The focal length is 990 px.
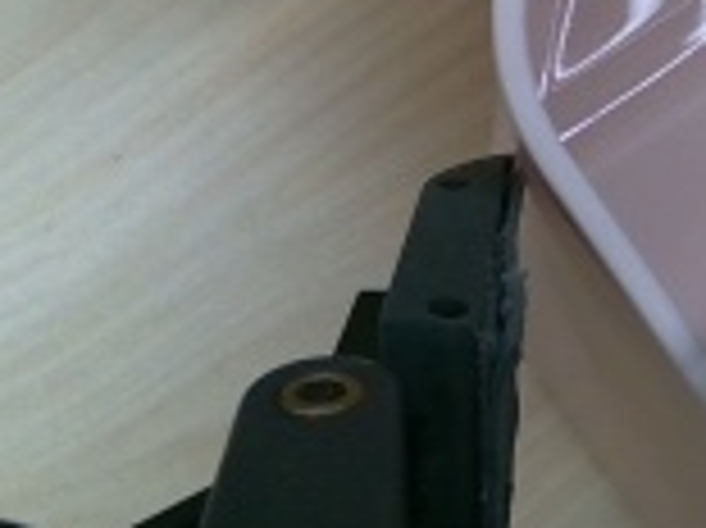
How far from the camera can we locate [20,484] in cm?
21.0

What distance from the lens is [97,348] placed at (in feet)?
0.701

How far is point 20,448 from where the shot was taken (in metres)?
0.212

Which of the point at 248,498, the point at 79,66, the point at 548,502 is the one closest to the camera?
the point at 248,498

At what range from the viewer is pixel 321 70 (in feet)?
0.723

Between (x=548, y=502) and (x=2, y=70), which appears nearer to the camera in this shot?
(x=548, y=502)

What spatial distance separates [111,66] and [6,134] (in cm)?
2.5

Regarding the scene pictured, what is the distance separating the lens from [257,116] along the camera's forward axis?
22.0 cm

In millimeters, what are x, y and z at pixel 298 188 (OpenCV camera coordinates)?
(-11, -16, 216)

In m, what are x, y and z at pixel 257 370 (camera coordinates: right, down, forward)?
(-0.018, 0.021, 0.210)

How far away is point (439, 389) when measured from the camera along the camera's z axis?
0.077 metres

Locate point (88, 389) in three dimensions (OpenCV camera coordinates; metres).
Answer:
(-0.051, 0.024, 0.212)

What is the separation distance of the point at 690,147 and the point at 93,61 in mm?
131

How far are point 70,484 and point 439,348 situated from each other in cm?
15.0

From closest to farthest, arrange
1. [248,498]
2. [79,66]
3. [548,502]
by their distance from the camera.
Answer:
[248,498] → [548,502] → [79,66]

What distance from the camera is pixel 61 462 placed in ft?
0.691

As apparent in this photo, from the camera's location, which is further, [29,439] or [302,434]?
[29,439]

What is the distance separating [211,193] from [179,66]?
3.0cm

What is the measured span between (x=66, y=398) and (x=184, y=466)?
0.027 metres

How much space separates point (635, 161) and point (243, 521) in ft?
0.543

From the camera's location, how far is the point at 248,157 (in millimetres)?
218

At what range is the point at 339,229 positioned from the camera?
21.4cm
